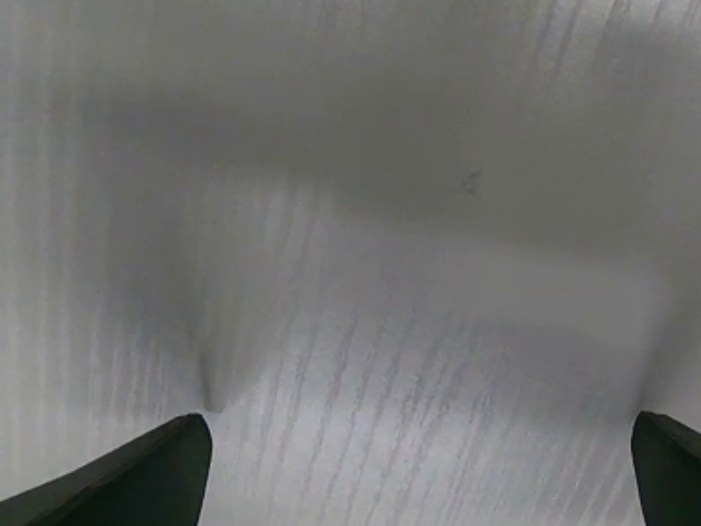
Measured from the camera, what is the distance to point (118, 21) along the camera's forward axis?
125 mm

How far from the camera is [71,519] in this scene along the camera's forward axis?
0.095 metres

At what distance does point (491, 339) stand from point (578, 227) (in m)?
0.028

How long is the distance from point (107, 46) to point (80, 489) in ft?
0.228

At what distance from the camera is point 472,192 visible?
5.11 inches

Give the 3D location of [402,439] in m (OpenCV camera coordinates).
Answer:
(0.011, 0.038, 0.155)

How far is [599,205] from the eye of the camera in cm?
12.8

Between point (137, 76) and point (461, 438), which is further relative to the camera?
point (461, 438)

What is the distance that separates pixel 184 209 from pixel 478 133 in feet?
0.176

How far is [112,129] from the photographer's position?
13.3 cm

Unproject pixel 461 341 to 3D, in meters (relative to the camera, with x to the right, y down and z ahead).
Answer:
(0.022, 0.015, 0.143)

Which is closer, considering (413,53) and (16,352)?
(413,53)

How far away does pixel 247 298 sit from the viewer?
0.471ft

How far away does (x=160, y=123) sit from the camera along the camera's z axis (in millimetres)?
131

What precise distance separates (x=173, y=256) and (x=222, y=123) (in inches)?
1.08

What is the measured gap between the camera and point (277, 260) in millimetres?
140

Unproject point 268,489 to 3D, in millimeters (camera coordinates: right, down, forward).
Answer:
(-19, 51, 165)

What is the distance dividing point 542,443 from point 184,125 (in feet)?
0.308

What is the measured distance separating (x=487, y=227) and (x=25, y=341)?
95 mm

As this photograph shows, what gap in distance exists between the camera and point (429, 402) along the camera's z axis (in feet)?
0.492
